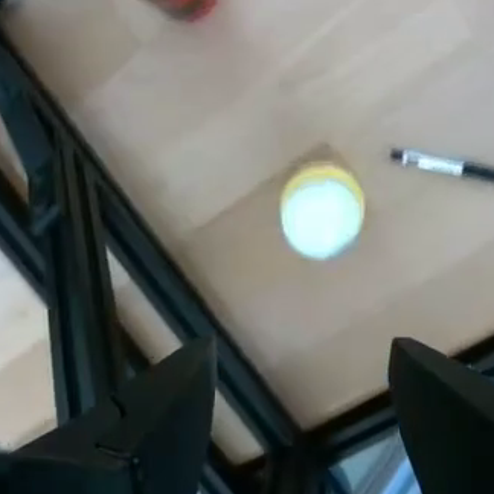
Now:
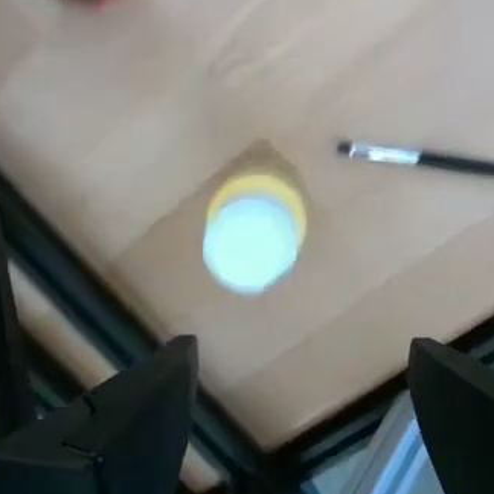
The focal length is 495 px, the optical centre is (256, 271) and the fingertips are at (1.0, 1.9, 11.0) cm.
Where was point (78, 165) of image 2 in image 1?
[161, 155]
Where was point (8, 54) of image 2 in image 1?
[114, 57]
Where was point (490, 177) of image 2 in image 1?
out of view
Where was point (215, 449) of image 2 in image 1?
[259, 421]
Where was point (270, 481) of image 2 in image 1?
[305, 457]
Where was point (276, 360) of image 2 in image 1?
[318, 344]
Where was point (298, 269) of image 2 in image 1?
[347, 262]
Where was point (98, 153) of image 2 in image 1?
[178, 146]
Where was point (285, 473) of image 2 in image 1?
[318, 452]
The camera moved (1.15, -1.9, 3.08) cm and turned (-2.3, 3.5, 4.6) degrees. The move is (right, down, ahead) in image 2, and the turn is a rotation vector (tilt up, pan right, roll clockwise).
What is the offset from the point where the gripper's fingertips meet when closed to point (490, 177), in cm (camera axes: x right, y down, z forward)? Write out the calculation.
Same point in image 1: out of view, so can't triangulate
Depth by eye ≈ 22.6 cm
Right of the camera = (x - centre x) · depth / focal length = (490 - 256) · 22.6 / 495 = 10.7 cm
Down from the camera = (y - centre y) · depth / focal length = (177 - 271) · 22.6 / 495 = -4.3 cm
Offset = (right, down, depth) - fingertips = (10.7, -4.3, 22.6) - (1.0, 1.9, 11.0) = (9.7, -6.2, 11.6) cm
Between the fingers? no
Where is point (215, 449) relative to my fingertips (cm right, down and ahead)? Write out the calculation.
Same point in image 1: (259, 421)
Lens distortion: small
Corrected for the turn = (259, 421) rotated by (2.3, -3.5, -4.6) degrees = (240, 400)
Parallax in y = 400 - 449 = -49 px
Pixels from centre = 400 - 271 = 129 px
Depth = (focal length · move down - pixels from centre · move ahead) / parallax = (495 · (-1.9) - 129 · 3.08) / (-49) = (-940.5 - 397.32) / (-49) = -1337.82 / (-49) = 27.3 cm
Right of the camera = (x - centre x) · depth / focal length = (215 - 256) · 27.3 / 495 = -2.3 cm
Down from the camera = (y - centre y) · depth / focal length = (449 - 271) · 27.3 / 495 = 9.8 cm
Offset = (right, down, depth) - fingertips = (-2.3, 9.8, 27.3) - (1.0, 1.9, 11.0) = (-3.3, 7.9, 16.3) cm
Between the fingers? no
